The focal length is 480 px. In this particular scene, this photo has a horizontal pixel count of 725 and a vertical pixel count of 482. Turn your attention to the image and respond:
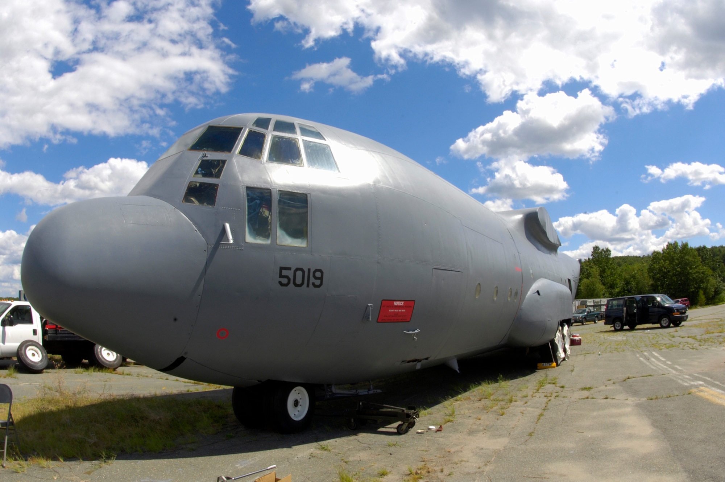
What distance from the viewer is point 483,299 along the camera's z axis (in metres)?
9.45

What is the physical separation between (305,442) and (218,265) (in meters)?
2.85

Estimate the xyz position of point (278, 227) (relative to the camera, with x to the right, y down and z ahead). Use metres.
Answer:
(-1.07, -0.18, 6.17)

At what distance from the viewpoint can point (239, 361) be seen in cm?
616

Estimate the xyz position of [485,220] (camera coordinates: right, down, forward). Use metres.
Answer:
(2.75, -0.45, 10.73)

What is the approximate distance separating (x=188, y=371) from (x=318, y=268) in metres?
2.09

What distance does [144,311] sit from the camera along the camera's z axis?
540cm

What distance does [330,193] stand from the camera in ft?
21.9

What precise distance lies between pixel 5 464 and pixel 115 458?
3.73 ft

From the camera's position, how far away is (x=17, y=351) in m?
15.3

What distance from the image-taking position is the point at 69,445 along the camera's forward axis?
616cm

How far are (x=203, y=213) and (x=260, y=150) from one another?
1260 mm

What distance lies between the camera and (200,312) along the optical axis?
5.67m

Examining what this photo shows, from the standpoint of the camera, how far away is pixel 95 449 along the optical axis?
6.16 m

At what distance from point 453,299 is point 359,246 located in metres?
2.39

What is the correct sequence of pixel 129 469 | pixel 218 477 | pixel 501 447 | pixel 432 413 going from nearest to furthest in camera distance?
pixel 218 477 → pixel 129 469 → pixel 501 447 → pixel 432 413

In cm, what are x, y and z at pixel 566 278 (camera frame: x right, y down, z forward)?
(725, 133, 1708)

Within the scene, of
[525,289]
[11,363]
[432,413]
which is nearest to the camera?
[432,413]

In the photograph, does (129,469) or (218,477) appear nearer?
(218,477)

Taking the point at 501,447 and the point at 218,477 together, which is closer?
the point at 218,477

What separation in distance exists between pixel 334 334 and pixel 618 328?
32.2 meters

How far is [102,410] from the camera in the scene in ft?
26.0

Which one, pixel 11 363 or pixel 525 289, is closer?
pixel 525 289
